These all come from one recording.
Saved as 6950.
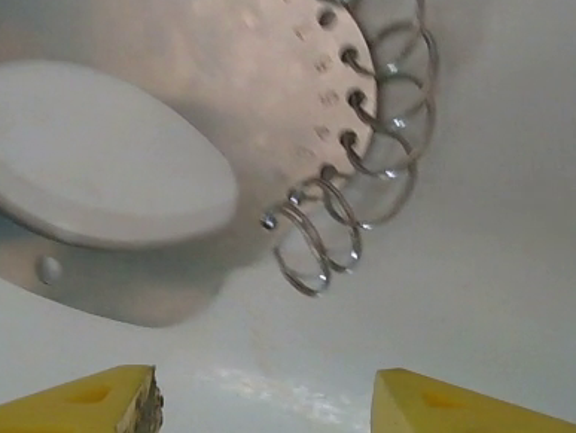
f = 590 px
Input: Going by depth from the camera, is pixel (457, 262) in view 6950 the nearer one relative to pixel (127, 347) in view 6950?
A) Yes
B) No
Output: A
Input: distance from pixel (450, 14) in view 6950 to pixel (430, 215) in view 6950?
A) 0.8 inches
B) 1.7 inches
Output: B
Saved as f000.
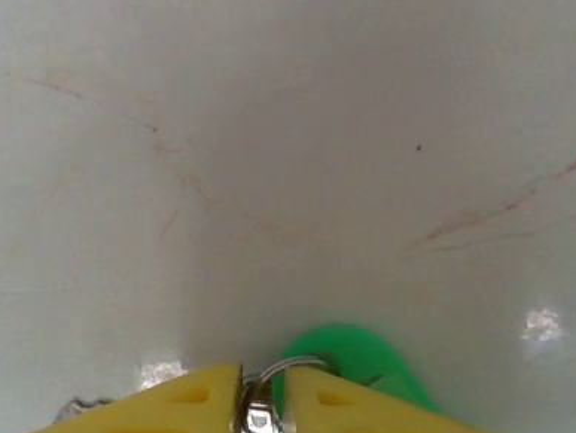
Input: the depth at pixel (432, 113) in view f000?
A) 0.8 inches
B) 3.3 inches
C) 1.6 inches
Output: B
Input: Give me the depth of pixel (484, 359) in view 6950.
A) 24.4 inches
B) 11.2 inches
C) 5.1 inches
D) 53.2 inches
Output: C
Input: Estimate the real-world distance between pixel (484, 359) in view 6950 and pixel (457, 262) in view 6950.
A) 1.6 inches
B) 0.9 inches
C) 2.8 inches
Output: B
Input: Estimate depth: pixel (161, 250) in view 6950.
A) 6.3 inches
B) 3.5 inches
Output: A
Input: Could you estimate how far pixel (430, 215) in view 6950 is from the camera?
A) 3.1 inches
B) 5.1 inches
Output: B
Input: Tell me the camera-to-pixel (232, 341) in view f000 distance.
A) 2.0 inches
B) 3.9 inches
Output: B
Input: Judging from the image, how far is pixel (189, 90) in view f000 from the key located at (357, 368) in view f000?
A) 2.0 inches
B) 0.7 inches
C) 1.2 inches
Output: A
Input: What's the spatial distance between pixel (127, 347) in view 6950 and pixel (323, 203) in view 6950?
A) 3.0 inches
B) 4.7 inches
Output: A
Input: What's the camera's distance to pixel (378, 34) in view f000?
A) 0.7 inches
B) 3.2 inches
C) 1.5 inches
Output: B
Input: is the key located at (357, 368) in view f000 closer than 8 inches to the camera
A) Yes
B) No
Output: A
